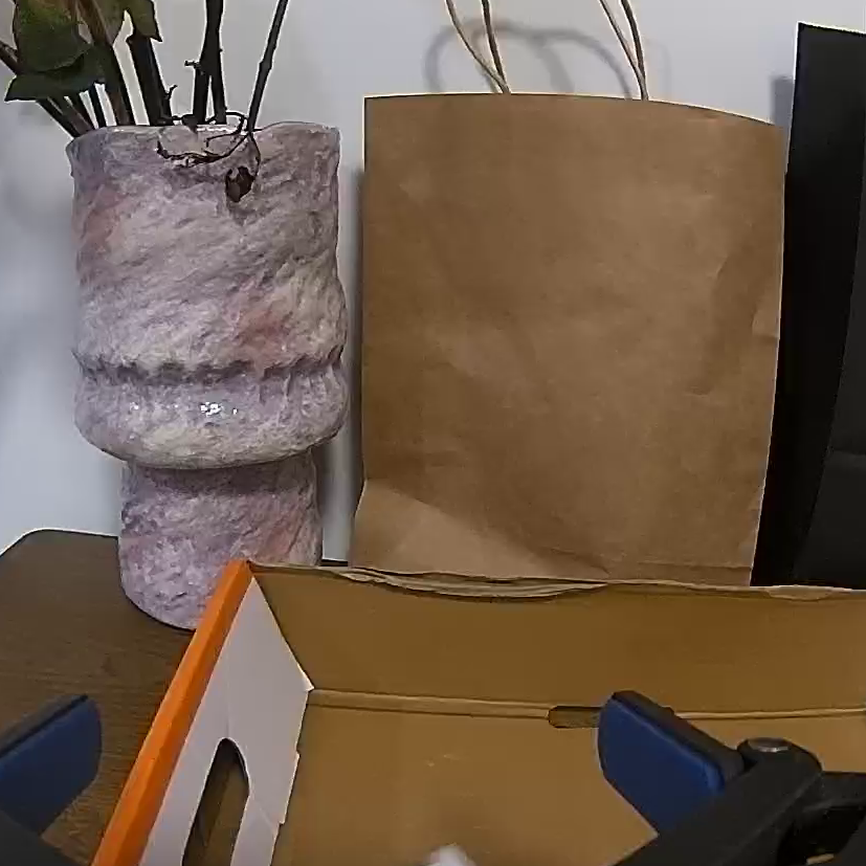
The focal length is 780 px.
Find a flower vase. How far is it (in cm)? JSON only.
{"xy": [213, 319], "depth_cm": 30.7}
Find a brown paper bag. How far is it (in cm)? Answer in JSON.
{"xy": [574, 263], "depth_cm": 33.1}
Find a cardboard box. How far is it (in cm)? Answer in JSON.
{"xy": [394, 722], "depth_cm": 32.2}
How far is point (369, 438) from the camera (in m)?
0.398
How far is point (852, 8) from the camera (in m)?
0.292
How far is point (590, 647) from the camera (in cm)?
31.3
